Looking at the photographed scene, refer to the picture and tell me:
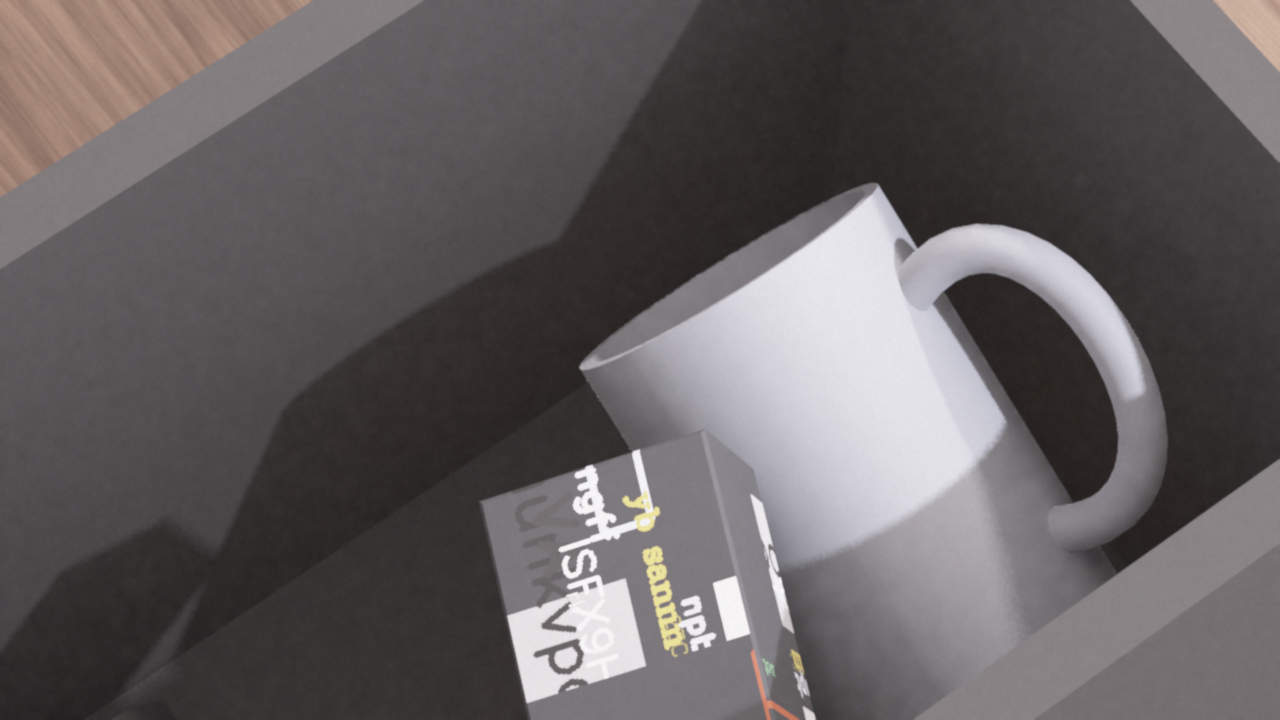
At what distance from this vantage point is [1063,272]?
86.5 centimetres

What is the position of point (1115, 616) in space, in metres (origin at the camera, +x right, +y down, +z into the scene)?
(0.086, 0.047, 0.789)

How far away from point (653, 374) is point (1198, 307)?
0.118 meters

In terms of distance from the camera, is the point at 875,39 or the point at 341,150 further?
the point at 875,39

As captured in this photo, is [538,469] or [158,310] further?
[538,469]

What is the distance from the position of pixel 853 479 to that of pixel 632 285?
0.164m

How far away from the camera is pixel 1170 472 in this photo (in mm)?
972

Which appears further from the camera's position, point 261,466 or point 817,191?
point 817,191

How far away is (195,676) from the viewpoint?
1018 mm

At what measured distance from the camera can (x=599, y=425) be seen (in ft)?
3.431

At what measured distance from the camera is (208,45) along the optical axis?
3.594 feet

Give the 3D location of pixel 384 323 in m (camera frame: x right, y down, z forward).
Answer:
(-0.056, -0.008, 0.950)

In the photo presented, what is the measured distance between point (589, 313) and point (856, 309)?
0.516ft

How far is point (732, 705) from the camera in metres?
0.825

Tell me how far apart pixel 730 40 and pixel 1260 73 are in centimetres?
15.1

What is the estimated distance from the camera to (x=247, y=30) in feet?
3.600

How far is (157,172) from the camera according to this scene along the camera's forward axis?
0.831m
